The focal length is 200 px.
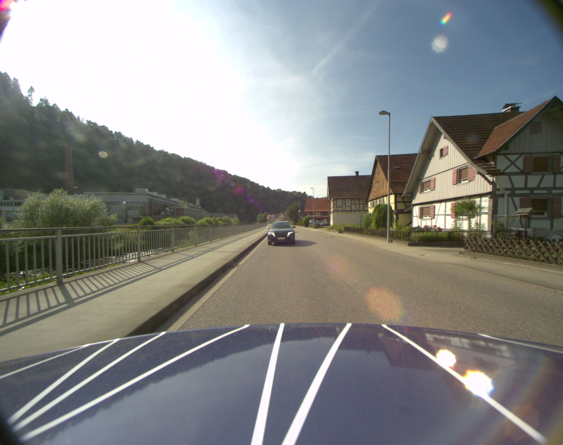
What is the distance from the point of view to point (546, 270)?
502 centimetres

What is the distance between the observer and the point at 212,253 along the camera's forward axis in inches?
371

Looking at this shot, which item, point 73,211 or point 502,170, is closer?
point 502,170

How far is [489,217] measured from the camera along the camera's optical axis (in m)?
11.9

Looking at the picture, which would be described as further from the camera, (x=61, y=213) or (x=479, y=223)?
(x=61, y=213)

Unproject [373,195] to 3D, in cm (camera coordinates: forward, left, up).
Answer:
(2958, -1365, 433)

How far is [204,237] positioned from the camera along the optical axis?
1251 centimetres

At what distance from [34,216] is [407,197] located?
1924 inches

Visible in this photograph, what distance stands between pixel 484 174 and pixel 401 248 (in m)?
6.71

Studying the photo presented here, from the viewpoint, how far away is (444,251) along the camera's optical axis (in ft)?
31.4

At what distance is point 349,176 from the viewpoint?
40247 mm

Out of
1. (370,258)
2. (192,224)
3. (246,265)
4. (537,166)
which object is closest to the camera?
(246,265)

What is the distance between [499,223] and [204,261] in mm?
16196

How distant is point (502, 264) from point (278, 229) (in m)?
10.6

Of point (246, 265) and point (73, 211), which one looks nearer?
point (246, 265)

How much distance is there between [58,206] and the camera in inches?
1167

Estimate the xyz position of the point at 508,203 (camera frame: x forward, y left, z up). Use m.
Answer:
(11.61, -13.25, 1.22)

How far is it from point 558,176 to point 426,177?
7.47 m

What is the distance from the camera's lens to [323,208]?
71573 mm

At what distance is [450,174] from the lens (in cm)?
1505

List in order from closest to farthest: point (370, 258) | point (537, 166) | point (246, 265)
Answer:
point (246, 265) → point (370, 258) → point (537, 166)

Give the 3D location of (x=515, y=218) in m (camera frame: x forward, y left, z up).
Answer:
(11.57, -13.66, 0.34)

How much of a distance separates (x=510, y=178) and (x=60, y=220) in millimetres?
49219
